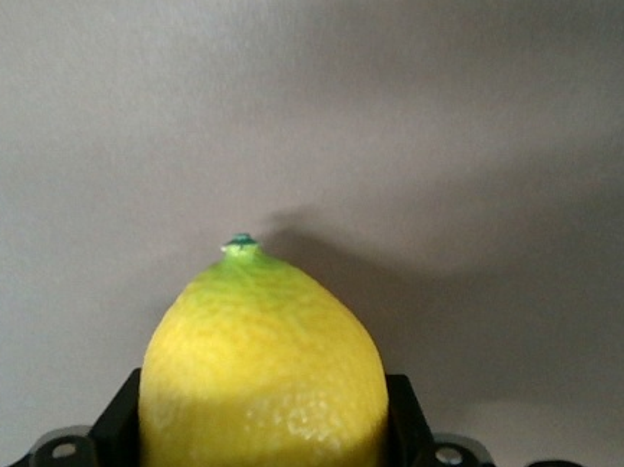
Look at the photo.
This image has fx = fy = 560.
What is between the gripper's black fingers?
A yellow lemon with a green tip
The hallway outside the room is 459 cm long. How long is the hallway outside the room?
459 cm
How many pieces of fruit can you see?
One
Is distance camera to the lemon near (265, 404) smaller than 20 cm? (yes/no)
Yes
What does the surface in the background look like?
Plain, smooth and grey
What is the depth value of pixel (273, 397)? Report lengths in cm.
12.0
